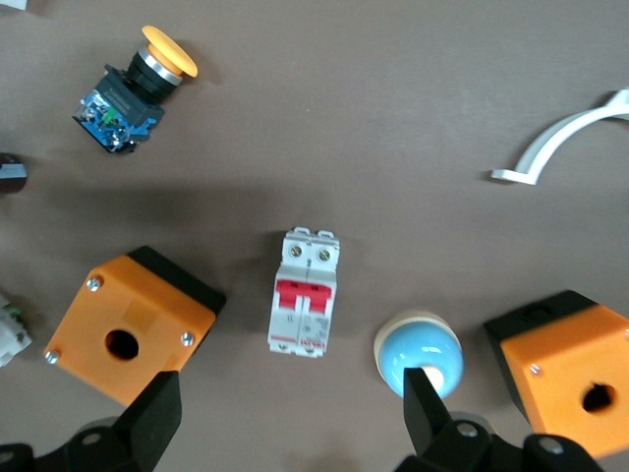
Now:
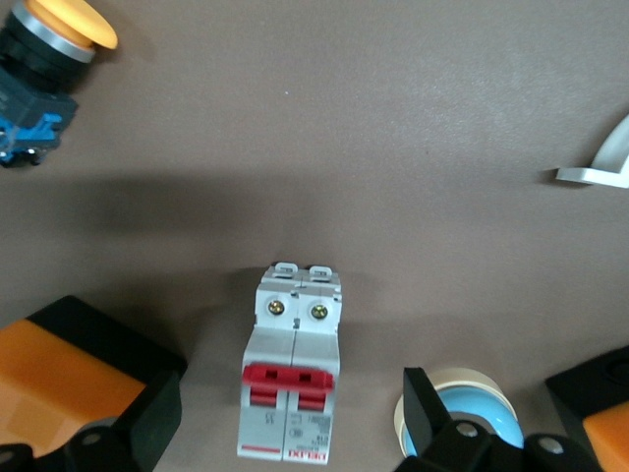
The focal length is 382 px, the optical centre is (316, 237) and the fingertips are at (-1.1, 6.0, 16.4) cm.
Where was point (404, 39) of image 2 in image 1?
[389, 78]
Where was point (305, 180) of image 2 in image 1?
[317, 171]
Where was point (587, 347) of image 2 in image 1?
[513, 299]
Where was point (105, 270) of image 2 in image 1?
[173, 229]
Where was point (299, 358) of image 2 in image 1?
[311, 279]
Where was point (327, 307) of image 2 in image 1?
[330, 252]
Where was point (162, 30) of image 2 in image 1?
[226, 65]
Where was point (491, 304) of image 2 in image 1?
[445, 264]
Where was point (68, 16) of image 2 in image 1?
[173, 57]
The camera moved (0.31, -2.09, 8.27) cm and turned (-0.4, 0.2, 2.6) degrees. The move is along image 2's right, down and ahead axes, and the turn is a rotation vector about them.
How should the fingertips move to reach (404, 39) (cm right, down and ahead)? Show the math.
Same point in image 1: (389, 78)
Lens distortion: small
Corrected for the turn = (389, 78) rotated by (0.4, -0.2, -2.6) degrees = (380, 72)
Parallax in y = 72 - 39 = 33 px
Pixels from centre = 72 - 237 = -165 px
Depth = (focal length * move down - pixels from centre * move ahead) / parallax = (382 * (-2.09) - (-165) * 8.27) / 33 = (-798.38 - (-1364.55)) / 33 = 566.17 / 33 = 17.2 cm
Right of the camera = (x - centre x) * depth / focal length = (404 - 316) * 17.2 / 382 = 4.0 cm
Down from the camera = (y - centre y) * depth / focal length = (39 - 237) * 17.2 / 382 = -8.9 cm
From the fingertips = (right, down, depth) - fingertips = (4.0, -8.9, 17.2) - (-1.1, 6.0, 16.4) = (5.1, -14.9, 0.8) cm
Between the fingers? no
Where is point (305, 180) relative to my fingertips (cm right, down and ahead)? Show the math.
Same point in image 1: (317, 171)
Lens distortion: small, but the parallax is too slight for a reliable depth
Depth ≈ 18.7 cm
Right of the camera = (x - centre x) * depth / focal length = (305 - 316) * 18.7 / 382 = -0.5 cm
Down from the camera = (y - centre y) * depth / focal length = (180 - 237) * 18.7 / 382 = -2.8 cm
From the fingertips = (right, down, depth) - fingertips = (-0.5, -2.8, 18.7) - (-1.1, 6.0, 16.4) = (0.6, -8.8, 2.3) cm
Between the fingers? no
